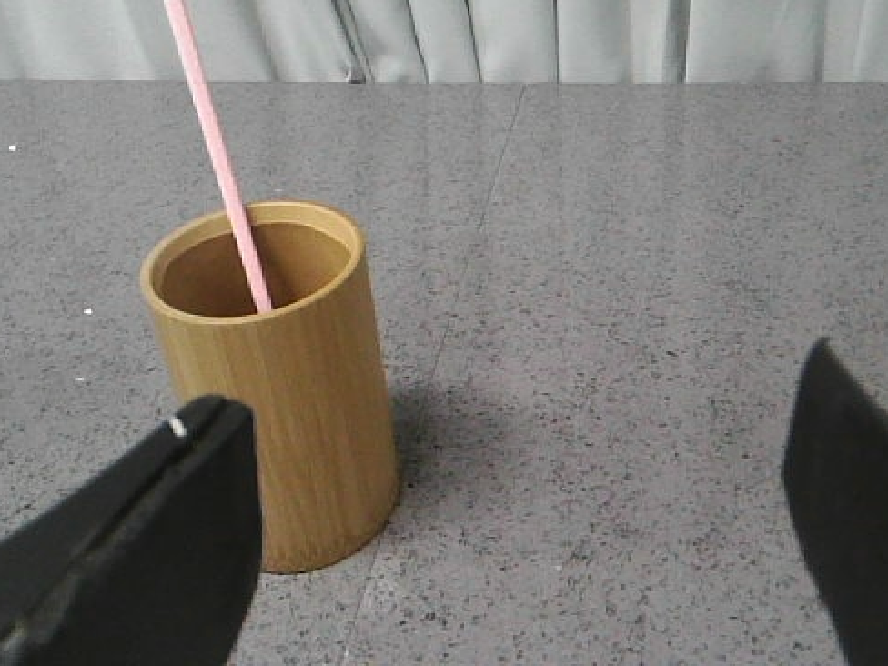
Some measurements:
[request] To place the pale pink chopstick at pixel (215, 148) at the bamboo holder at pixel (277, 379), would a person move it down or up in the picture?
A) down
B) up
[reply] A
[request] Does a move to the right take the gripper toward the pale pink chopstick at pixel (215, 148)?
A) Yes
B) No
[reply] B
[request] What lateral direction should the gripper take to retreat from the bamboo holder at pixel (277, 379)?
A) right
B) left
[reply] A
